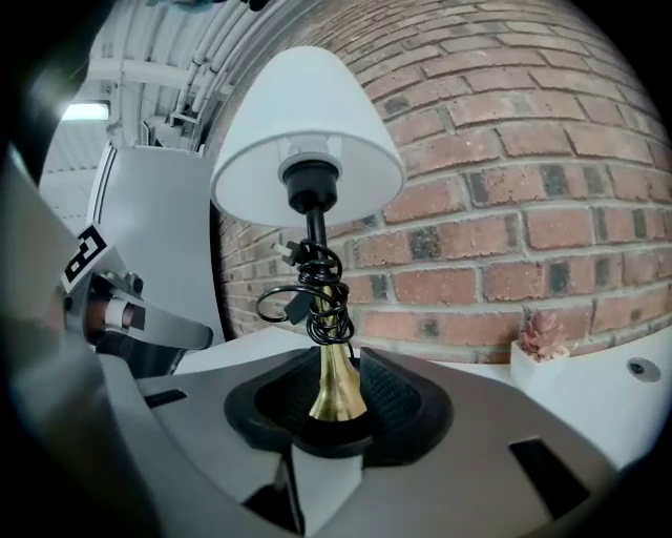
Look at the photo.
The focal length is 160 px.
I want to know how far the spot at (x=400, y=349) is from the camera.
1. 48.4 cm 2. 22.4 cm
2

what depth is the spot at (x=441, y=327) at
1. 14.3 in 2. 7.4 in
2

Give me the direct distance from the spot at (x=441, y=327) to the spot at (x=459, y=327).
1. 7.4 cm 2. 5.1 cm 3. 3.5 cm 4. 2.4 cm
4

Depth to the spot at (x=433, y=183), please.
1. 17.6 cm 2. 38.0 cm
1

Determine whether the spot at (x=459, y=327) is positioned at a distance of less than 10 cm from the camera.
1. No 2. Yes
1

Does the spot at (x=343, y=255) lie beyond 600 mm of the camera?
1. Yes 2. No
2

